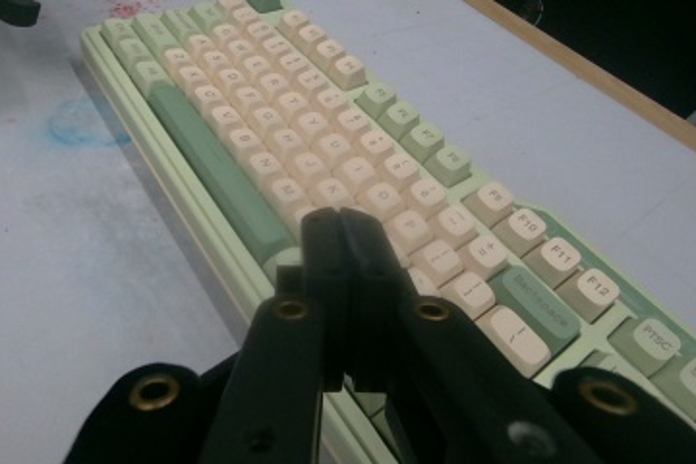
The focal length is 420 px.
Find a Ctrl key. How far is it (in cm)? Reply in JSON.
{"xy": [646, 343], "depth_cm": 16.2}
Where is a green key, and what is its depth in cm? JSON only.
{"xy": [260, 227], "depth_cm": 17.5}
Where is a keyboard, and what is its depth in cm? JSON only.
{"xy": [277, 136], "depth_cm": 20.9}
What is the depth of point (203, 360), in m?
0.166
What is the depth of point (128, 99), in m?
0.223
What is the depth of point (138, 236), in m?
0.195
